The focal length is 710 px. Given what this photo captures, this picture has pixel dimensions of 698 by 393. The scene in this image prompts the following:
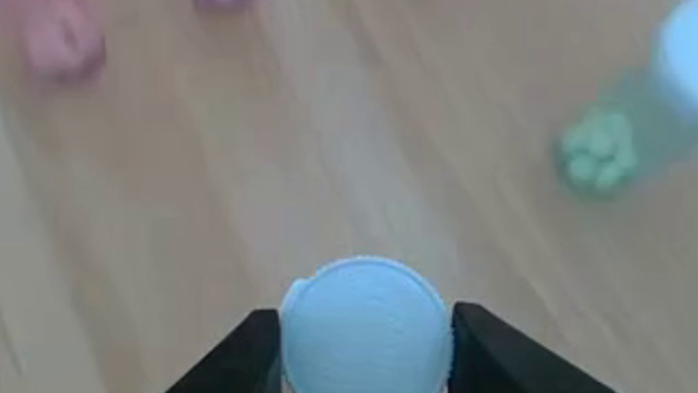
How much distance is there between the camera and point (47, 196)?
0.18 metres

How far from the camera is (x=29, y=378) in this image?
304 millimetres

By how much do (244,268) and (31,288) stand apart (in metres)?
0.18

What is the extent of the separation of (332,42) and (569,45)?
6.6cm

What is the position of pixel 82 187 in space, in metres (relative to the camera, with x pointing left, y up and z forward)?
(0.069, 0.002, 0.180)

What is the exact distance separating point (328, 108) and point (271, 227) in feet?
0.12

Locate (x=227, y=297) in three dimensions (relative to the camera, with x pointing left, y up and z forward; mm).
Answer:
(31, -25, 176)

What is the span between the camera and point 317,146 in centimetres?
18.9

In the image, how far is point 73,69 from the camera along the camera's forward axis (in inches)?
7.20

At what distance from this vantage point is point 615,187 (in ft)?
0.62

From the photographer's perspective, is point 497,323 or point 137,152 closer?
point 497,323

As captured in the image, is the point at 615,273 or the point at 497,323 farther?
the point at 615,273

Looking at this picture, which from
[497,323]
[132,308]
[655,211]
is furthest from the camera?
[655,211]

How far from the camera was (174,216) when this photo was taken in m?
0.18

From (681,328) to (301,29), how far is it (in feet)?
0.41

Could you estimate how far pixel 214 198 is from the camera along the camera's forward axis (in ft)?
0.60

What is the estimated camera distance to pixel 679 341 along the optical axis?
7.29 inches
